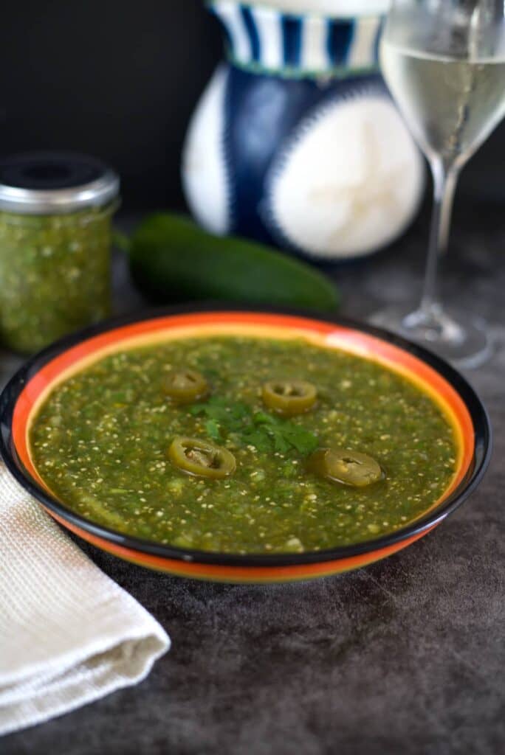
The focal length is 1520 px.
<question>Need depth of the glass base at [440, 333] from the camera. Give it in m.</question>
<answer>Estimated at 0.794 m.</answer>
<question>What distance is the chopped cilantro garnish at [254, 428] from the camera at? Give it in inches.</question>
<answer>Roughly 24.8 in.</answer>
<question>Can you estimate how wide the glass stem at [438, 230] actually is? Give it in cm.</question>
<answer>About 1.0 cm across.</answer>
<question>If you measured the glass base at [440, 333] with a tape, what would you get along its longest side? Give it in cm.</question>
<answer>6.4 cm end to end.</answer>
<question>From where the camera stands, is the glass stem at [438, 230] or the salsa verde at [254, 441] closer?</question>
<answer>The salsa verde is closest.</answer>
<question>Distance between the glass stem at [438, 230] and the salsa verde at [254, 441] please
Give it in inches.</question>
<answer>Around 8.6 in.</answer>
